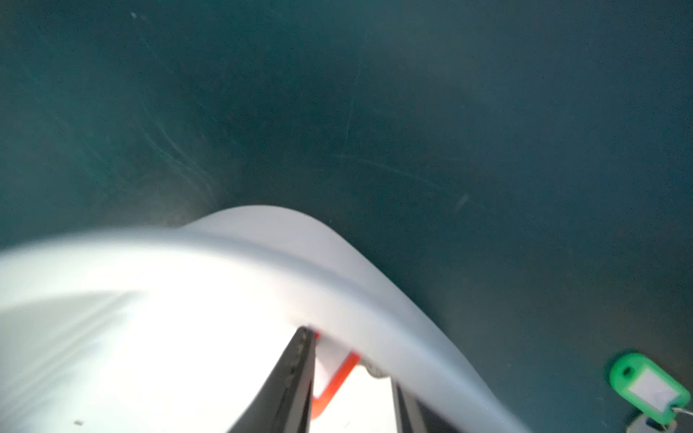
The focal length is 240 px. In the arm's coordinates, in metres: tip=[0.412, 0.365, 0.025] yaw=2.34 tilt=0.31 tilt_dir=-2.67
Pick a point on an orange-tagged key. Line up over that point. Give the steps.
Orange-tagged key: at (338, 378)
Spot straight below the gripper: (346, 349)
Error right in the picture ≈ -0.003 m
Error up in the picture ≈ -0.013 m
Picture right, in the arm's axes = (cos(yaw), sin(yaw)) = (cos(2.34), sin(2.34)) = (-0.696, 0.718)
Picture up, in the arm's axes = (-sin(yaw), cos(yaw)) = (-0.718, -0.696)
Move = error right × picture right + error up × picture up = -0.003 × (-0.696, 0.718) + (-0.013) × (-0.718, -0.696) = (0.011, 0.007) m
Target = tip + move = (0.412, 0.365) + (0.011, 0.007) = (0.423, 0.372) m
Length of the move = √(0.011² + 0.007²) = 0.013 m
Already lined up (within 0.02 m)? 0.013 < 0.02, so yes
